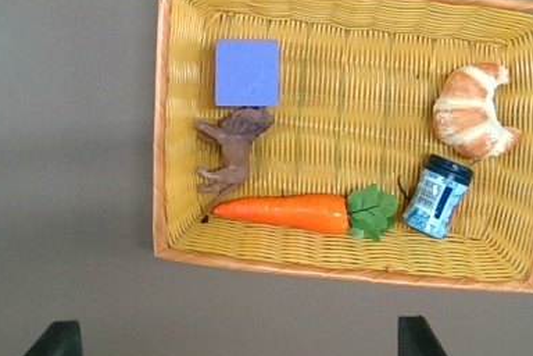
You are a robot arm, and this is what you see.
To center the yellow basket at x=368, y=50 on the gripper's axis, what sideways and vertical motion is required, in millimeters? 110 mm right; 96 mm up
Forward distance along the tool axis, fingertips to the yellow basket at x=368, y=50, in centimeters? about 41.7 cm
